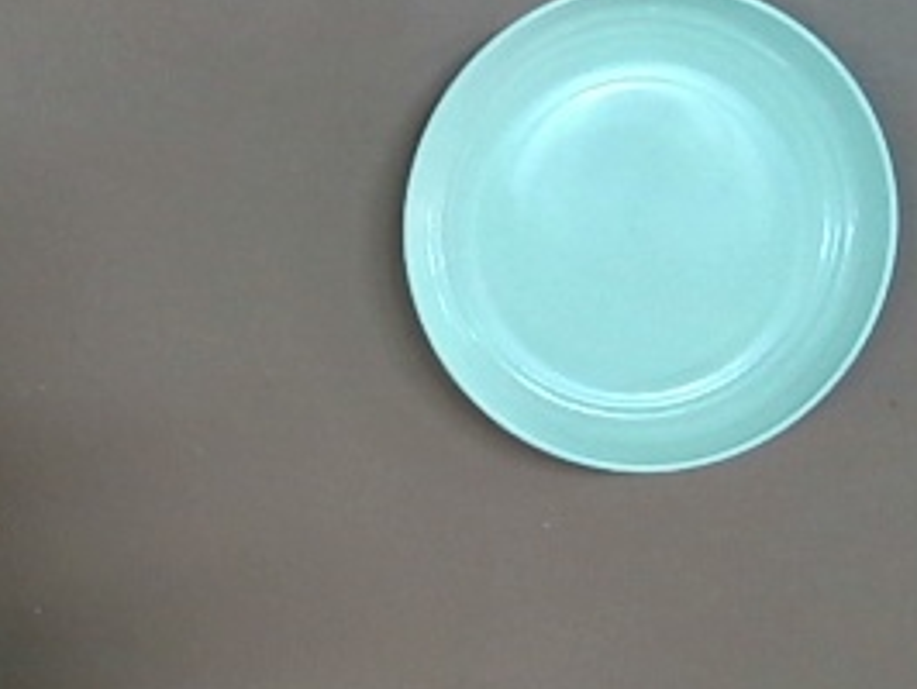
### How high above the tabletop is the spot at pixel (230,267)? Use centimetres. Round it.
0

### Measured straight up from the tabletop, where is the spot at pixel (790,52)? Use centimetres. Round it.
2

